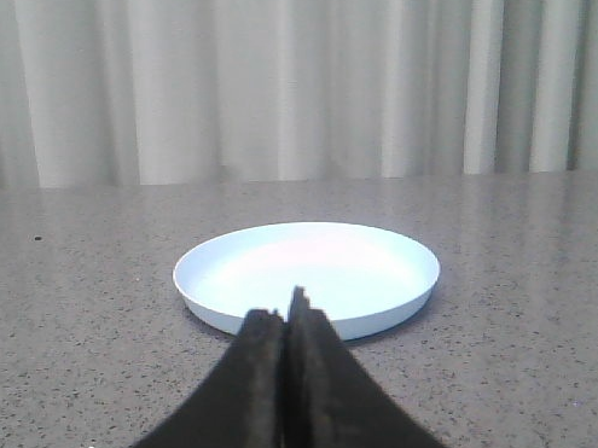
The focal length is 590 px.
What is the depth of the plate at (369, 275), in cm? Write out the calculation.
Physical size ≈ 17.8 cm
Opposite edges: (174, 272), (432, 285)
Size in pixels = √((432 − 174)² + (285 − 272)²) = 258 px
Distance from the camera = focal length × physical size / size in pixels = 590 × 17.8 / 258 = 40.7 cm
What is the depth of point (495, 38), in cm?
70.9
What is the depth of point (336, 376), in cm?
9.0
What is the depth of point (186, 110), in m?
0.744
